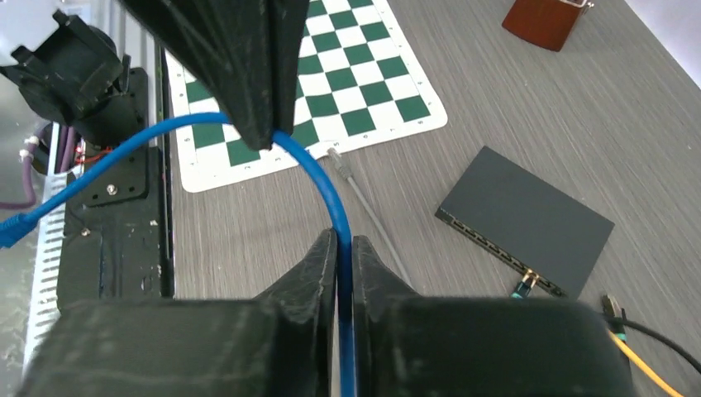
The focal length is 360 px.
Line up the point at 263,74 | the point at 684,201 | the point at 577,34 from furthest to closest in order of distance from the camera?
the point at 577,34
the point at 684,201
the point at 263,74

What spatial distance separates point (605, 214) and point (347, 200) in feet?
0.970

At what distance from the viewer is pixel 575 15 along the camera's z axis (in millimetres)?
465

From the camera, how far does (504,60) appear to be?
1.652 ft

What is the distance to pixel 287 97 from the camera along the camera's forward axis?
0.139 meters

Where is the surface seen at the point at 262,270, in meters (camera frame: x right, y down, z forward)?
(-0.095, 0.075, 0.375)

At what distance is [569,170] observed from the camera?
42.9cm

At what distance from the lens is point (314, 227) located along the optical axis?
0.396 meters

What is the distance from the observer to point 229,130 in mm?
447

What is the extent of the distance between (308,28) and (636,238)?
0.499 metres

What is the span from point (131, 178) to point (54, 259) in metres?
0.113

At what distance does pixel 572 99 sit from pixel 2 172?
2.354 feet

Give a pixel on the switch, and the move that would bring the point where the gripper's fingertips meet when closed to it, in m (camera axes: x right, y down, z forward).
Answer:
(529,215), offset (0.191, 0.000, 0.229)

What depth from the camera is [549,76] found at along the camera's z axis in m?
0.491

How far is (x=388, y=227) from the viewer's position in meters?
0.396

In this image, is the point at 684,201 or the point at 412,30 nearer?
the point at 684,201

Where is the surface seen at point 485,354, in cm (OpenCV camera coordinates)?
(1.2, 1.4, 3.1)

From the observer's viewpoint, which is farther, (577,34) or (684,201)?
(577,34)
